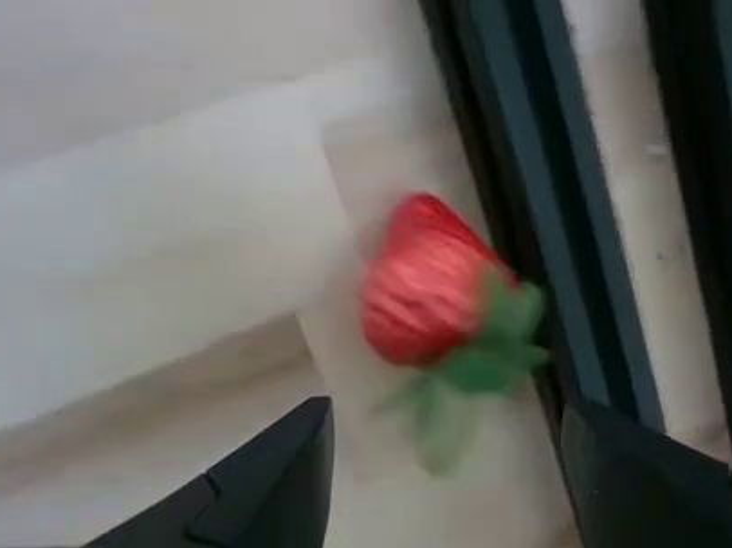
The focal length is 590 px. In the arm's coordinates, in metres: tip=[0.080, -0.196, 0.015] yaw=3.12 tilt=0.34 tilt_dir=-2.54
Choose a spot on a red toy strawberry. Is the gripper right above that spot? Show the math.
Red toy strawberry: pixel (453, 314)
Where the gripper would land: (422, 385)
Offset right in the image: about 0.002 m
Offset up in the image: about 0.018 m
Image right, in the arm's axes = (cos(yaw), sin(yaw)) = (cos(3.12), sin(3.12)) = (-1.000, 0.022)
Image up, in the arm's axes = (-sin(yaw), cos(yaw)) = (-0.022, -1.000)
Move = offset right * image right + offset up * image up = 0.002 * (-1.000, 0.022) + 0.018 * (-0.022, -1.000) = (-0.002, -0.018) m
Goal = tip + move = (0.080, -0.196) + (-0.002, -0.018) = (0.078, -0.214) m
Length of the move = sqrt((-0.002)^2 + (-0.018)^2) = 0.018 m
Lined up (within 0.02 m)? 0.018 < 0.02, so yes
